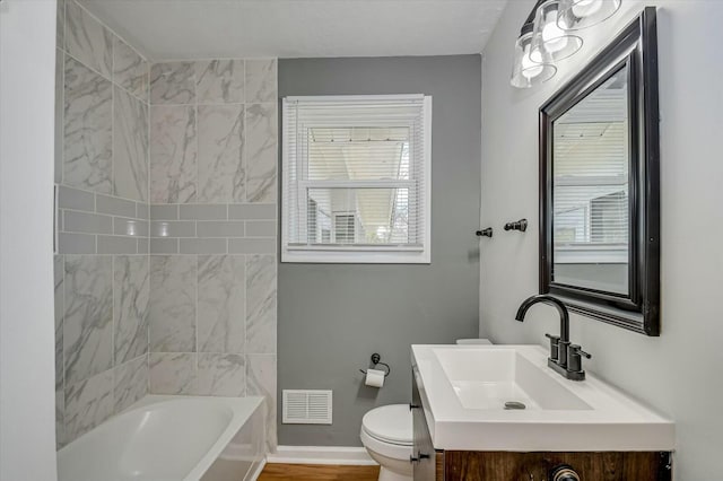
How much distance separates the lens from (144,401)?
2.35 m

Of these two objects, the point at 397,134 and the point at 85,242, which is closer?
the point at 85,242

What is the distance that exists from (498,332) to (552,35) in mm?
1380

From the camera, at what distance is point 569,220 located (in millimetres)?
1243

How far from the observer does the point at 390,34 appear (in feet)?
7.02

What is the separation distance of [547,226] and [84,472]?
2379mm

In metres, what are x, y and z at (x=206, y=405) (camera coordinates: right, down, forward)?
(-0.95, 1.01, 2.30)

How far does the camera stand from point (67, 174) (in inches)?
71.8

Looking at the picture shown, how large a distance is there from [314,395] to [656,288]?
1995 millimetres

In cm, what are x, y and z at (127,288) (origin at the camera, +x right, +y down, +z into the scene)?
(-139, 28, 224)

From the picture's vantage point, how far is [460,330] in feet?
7.71

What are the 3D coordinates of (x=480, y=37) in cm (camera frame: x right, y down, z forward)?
(68, -116, 217)

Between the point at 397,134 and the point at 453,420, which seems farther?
the point at 397,134

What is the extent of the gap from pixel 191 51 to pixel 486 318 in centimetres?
241

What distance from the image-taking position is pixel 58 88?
176cm

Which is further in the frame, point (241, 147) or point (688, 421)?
point (241, 147)

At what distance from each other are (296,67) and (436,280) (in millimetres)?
1622

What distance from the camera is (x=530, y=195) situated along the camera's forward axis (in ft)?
5.20

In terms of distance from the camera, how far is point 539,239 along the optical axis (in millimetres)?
1445

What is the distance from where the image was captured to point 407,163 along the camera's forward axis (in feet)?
7.83

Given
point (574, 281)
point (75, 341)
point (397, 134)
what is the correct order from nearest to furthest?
point (574, 281) → point (75, 341) → point (397, 134)

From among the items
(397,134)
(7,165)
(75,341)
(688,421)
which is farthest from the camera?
(397,134)

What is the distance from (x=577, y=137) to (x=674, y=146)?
0.40 meters
